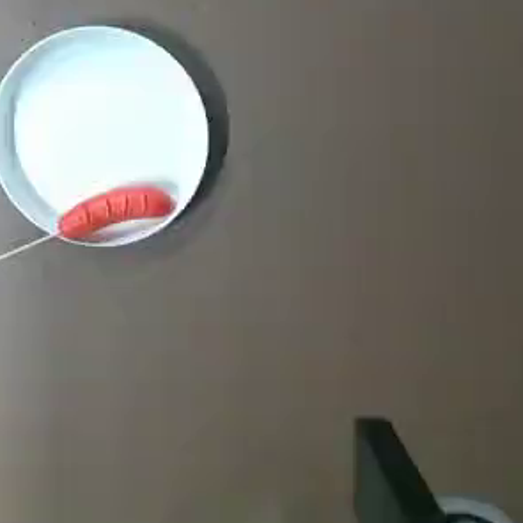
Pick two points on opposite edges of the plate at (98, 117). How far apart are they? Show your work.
Actual size ≈ 18.7 cm
Opposite edges: (99, 25), (99, 245)
Size in pixels = 245 − 25 = 220 px
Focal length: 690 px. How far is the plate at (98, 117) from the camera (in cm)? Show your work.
Distance from the camera = focal length × actual size / size in pixels = 690 × 18.7 / 220 = 58.6 cm
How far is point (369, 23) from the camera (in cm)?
56.6
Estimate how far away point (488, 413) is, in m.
0.615
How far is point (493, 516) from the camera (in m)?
0.631
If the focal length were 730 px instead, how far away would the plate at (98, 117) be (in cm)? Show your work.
Distance from the camera = focal length × actual size / size in pixels = 730 × 18.7 / 220 = 62.0 cm
